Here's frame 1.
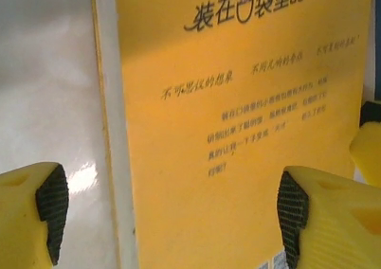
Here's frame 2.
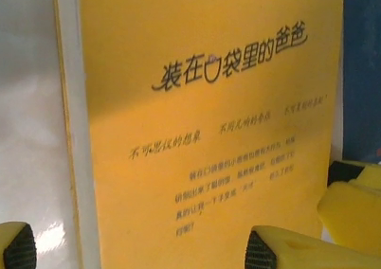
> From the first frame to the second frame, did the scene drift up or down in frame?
down
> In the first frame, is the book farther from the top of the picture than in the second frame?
no
